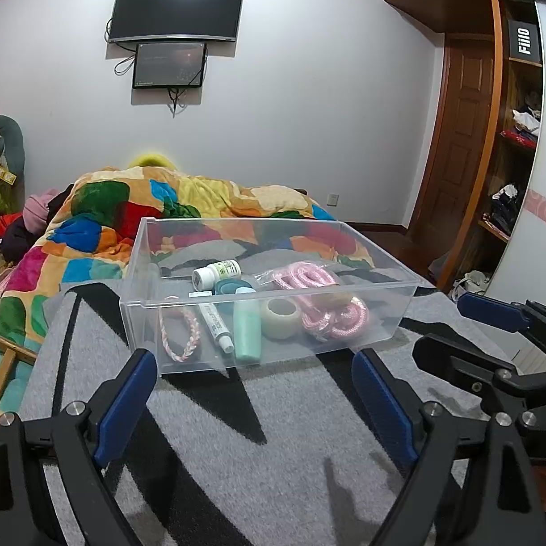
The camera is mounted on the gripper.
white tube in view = yes
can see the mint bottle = yes
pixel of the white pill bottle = (216, 272)
